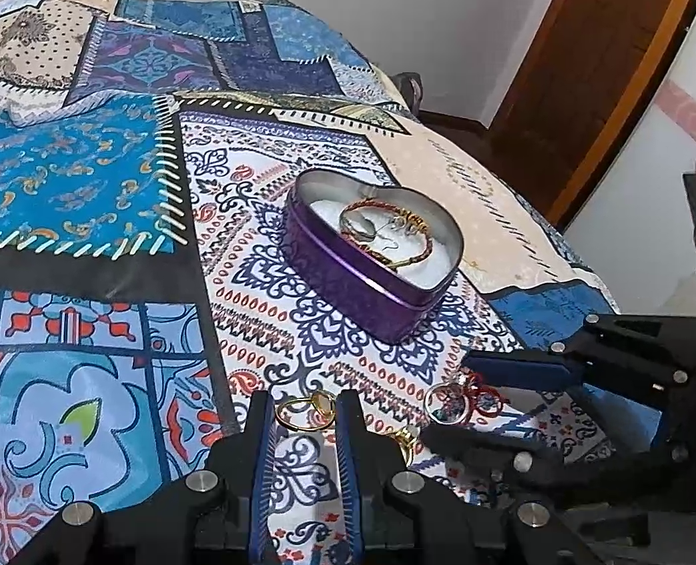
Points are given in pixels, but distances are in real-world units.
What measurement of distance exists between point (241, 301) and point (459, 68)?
2.077 metres

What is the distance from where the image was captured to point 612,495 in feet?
0.334

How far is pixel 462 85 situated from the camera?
1.936 m

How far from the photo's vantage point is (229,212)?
222mm

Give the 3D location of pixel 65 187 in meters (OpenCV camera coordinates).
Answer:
(-0.166, -0.059, 0.197)

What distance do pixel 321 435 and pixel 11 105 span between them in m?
0.463

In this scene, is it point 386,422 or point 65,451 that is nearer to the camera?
point 65,451

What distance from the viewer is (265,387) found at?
162 mm

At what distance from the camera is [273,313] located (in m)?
0.182

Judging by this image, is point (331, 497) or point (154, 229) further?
point (154, 229)

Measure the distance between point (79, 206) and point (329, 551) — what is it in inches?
8.30

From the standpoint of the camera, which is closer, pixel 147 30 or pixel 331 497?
pixel 331 497

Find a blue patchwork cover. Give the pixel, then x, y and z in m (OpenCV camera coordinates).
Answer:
(39, 191), at (-0.176, -0.055, 0.183)

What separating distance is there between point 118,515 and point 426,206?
0.227m

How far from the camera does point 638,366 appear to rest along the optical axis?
141mm

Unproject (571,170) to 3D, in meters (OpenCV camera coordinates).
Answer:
(1.010, -0.505, 1.598)

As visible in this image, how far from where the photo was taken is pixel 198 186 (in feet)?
0.765

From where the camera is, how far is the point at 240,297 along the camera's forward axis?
188mm
